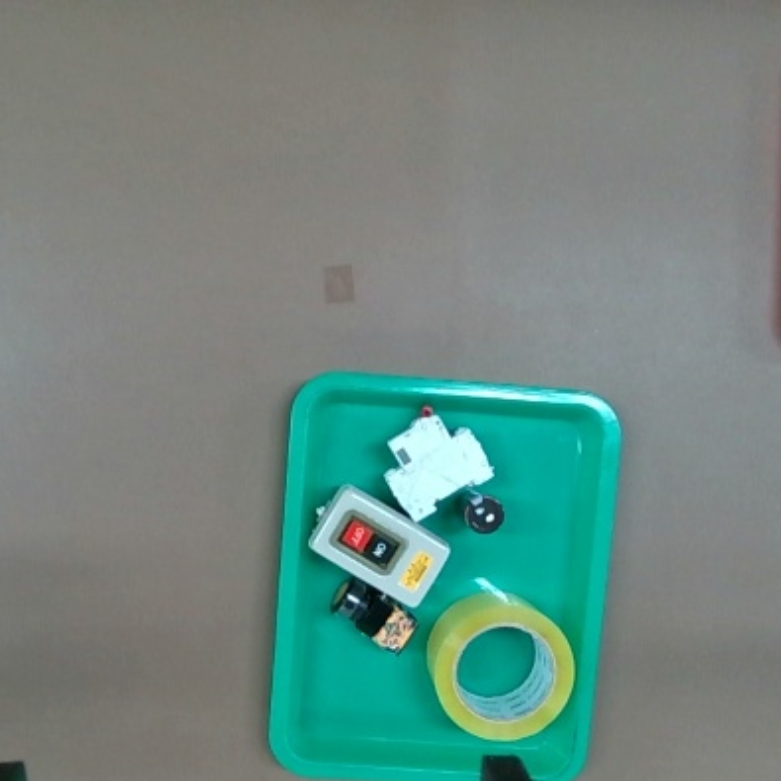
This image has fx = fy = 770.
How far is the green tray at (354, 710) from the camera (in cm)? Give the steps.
Real span ≈ 26.3 cm
Edges: (281, 571), (604, 596)
Span in pixels = √((604 - 281)² + (596 - 571)²) = 324 px
Distance from the camera = focal length · real span / span in pixels = 770 · 26.3 / 324 = 62.5 cm
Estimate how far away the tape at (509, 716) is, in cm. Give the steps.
Real span ≈ 12.0 cm
Edges: (444, 612), (552, 720)
Span in pixels = √((552 - 444)² + (720 - 612)²) = 153 px
Distance from the camera = focal length · real span / span in pixels = 770 · 12.0 / 153 = 60.4 cm
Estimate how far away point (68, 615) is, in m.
0.65
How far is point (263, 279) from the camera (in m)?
0.62
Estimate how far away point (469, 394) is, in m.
0.61
